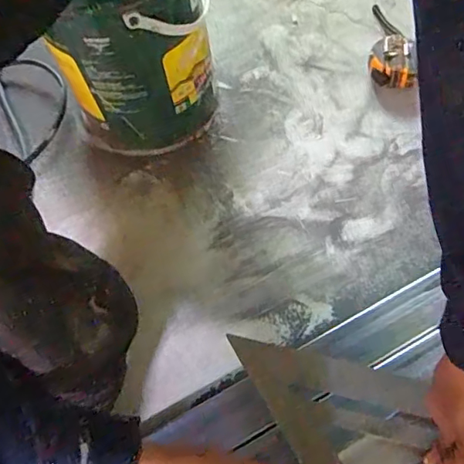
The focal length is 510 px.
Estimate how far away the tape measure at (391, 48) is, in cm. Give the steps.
Opposite edges: (379, 6), (374, 82)
True size: about 10.0 cm
Size in pixels = sqrt((379 - 374)^2 + (82 - 6)^2) = 76 px
Distance = focal length * true size / size in pixels = 510 * 10.0 / 76 = 67.1 cm
